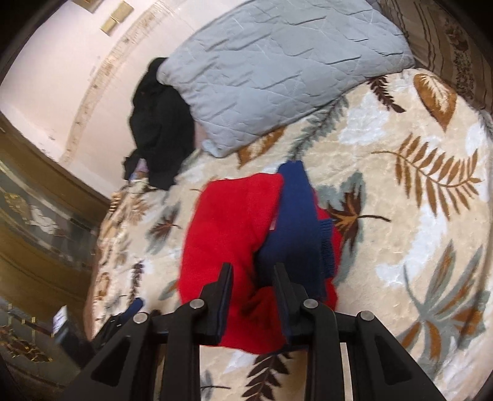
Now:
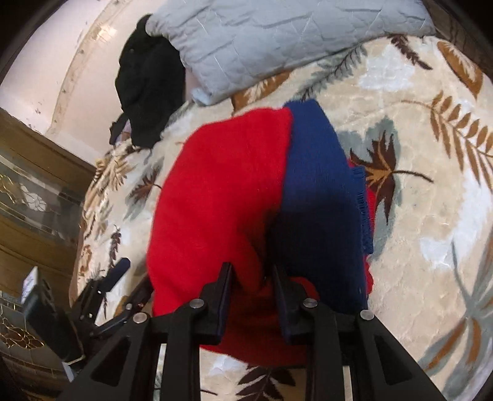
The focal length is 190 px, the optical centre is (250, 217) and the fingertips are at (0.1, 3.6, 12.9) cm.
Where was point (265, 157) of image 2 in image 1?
[259, 213]
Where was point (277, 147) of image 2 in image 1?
[269, 205]
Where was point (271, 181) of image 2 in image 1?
[263, 231]
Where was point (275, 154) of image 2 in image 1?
[267, 211]
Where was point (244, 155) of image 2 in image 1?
[245, 210]
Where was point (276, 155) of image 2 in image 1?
[268, 212]
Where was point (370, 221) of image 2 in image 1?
[335, 256]
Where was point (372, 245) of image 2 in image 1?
[335, 273]
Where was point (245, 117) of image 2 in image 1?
[247, 179]
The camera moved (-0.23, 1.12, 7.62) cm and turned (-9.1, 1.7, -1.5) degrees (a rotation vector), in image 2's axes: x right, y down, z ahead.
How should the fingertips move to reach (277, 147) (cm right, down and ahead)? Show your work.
Same point in image 1: (269, 205)
Lens distortion: too large to triangulate
Depth ≈ 14.4 cm
Right of the camera ≈ 2.2 cm
Down from the camera ≈ -5.6 cm
From the fingertips = (right, down, depth) − fingertips = (2.2, -5.6, 14.4) − (0.1, 3.6, 12.9) = (2.1, -9.2, 1.5) cm
Between the fingers? no
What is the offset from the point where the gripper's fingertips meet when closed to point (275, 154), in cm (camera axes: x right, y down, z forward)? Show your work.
Same point in image 1: (267, 211)
Lens distortion: too large to triangulate
Depth ≈ 14.3 cm
Right of the camera ≈ 2.0 cm
Down from the camera ≈ -5.0 cm
From the fingertips = (right, down, depth) − fingertips = (2.0, -5.0, 14.3) − (0.1, 3.6, 12.9) = (1.9, -8.6, 1.4) cm
Between the fingers? no
